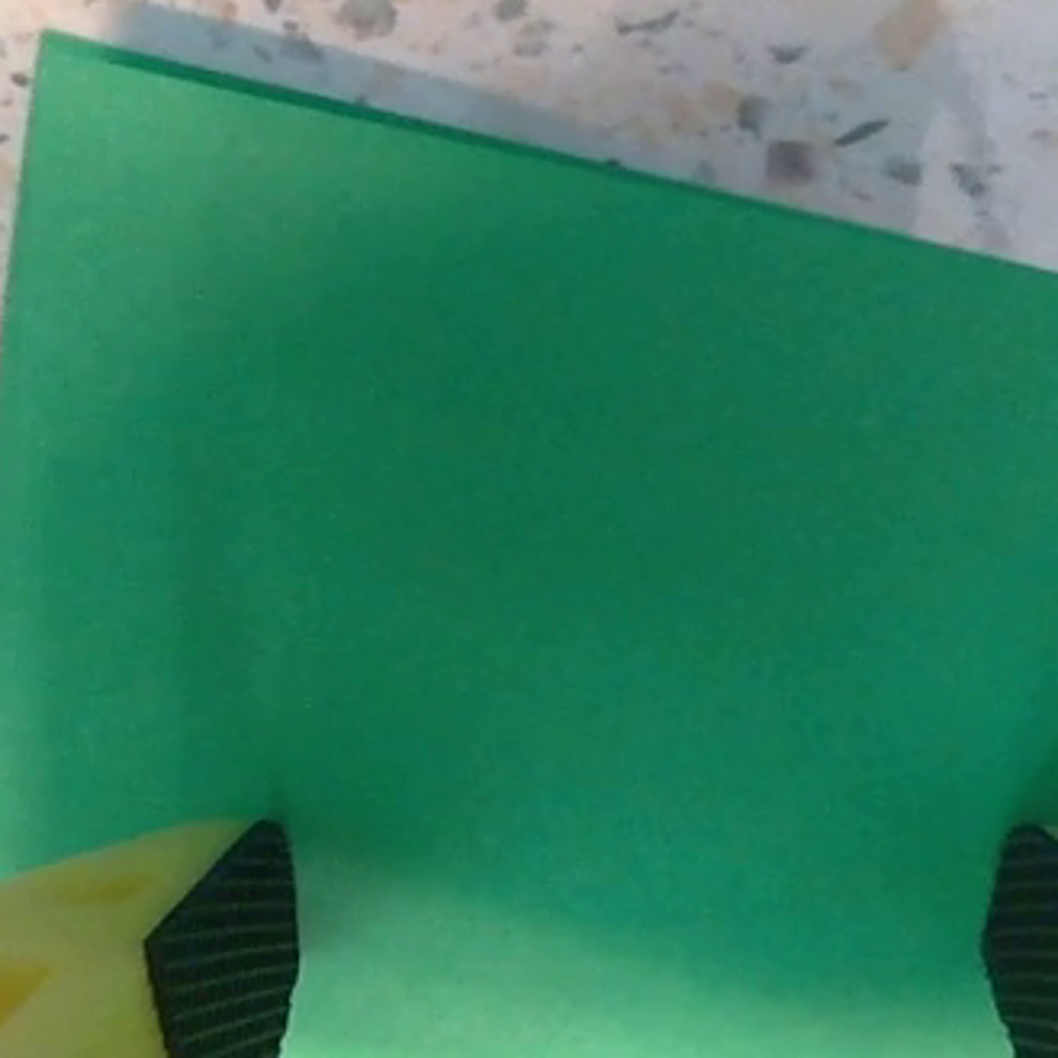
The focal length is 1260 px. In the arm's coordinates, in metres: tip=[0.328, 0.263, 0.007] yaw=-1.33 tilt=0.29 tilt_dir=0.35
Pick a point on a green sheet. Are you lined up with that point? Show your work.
Green sheet: pixel (644, 561)
Where the gripper would land: (650, 882)
Offset right in the picture ≈ -0.001 m
Offset up in the picture ≈ 0.025 m
Picture right, in the arm's axes = (cos(yaw), sin(yaw)) = (cos(-1.33), sin(-1.33)) = (0.238, -0.971)
Picture up, in the arm's axes = (-sin(yaw), cos(yaw)) = (0.971, 0.238)
Move = offset right × picture right + offset up × picture up = -0.001 × (0.238, -0.971) + 0.025 × (0.971, 0.238) = (0.024, 0.007) m
Goal = tip + move = (0.328, 0.263) + (0.024, 0.007) = (0.352, 0.270) m
Distance to move = √(0.024² + 0.007²) = 0.025 m
Lined up (within 0.02 m)? 0.025 ≥ 0.02, so no
